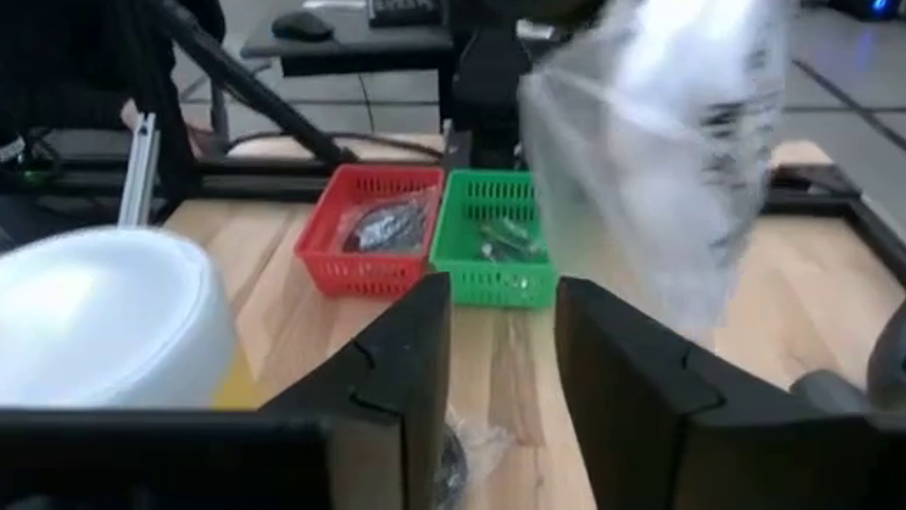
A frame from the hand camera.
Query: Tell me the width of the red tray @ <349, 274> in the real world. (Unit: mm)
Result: 115
